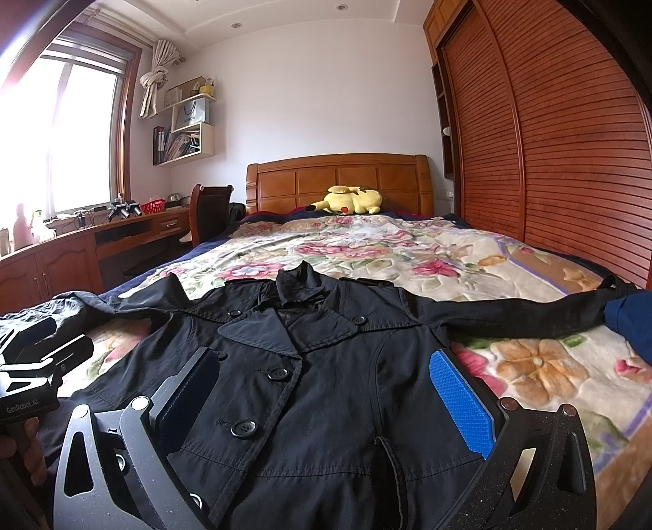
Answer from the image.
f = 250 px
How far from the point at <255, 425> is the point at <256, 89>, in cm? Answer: 230.3
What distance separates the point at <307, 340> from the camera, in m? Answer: 0.343
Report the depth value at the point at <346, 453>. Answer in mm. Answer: 153
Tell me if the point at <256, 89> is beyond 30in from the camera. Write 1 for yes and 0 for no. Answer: 1
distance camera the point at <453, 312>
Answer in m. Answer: 0.309
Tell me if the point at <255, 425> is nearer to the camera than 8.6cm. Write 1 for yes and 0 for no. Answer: 0
